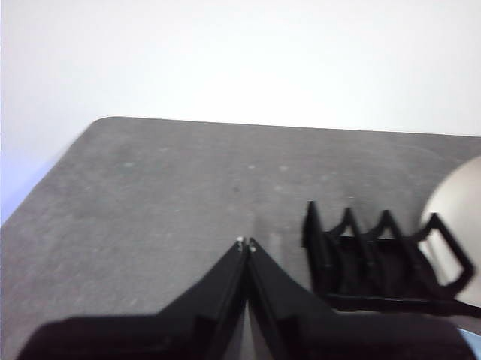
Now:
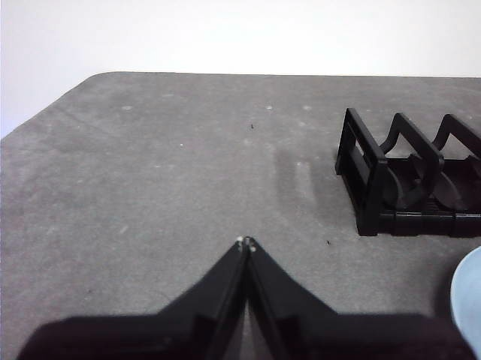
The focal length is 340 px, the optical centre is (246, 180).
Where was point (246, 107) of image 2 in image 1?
[232, 166]
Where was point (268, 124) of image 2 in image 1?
[250, 188]
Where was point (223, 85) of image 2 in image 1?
[213, 138]
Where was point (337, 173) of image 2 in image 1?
[302, 245]
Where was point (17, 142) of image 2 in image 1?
[37, 205]
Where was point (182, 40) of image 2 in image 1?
[177, 92]
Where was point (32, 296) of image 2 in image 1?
out of view
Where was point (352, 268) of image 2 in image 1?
hidden
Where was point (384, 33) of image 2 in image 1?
[354, 95]
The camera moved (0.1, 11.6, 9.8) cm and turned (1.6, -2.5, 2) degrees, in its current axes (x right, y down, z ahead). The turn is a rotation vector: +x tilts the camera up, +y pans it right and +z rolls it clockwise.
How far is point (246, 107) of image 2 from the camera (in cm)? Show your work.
Same point in image 1: (232, 166)
Lens distortion: small
With the camera's turn undone = (232, 166) rotated by (-1.6, 2.5, -2) degrees = (247, 176)
Shift in y = 176 − 107 = 69 px
Pixels from centre = 176 − 180 = -4 px
Depth = (focal length × move down − pixels from centre × move ahead) / shift = (340 × 11.6 − (-4) × 9.8) / 69 = (3944 − (-39.2)) / 69 = 3983.2 / 69 = 57.7 cm
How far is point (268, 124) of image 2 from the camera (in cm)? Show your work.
Same point in image 1: (250, 188)
Lens distortion: small
With the camera's turn undone = (250, 188) rotated by (-1.6, 2.5, -2) degrees = (265, 197)
Shift in y = 197 − 124 = 73 px
Pixels from centre = 197 − 180 = 17 px
Depth = (focal length × move down − pixels from centre × move ahead) / shift = (340 × 11.6 − 17 × 9.8) / 73 = (3944 − 166.6) / 73 = 3777.4 / 73 = 51.7 cm
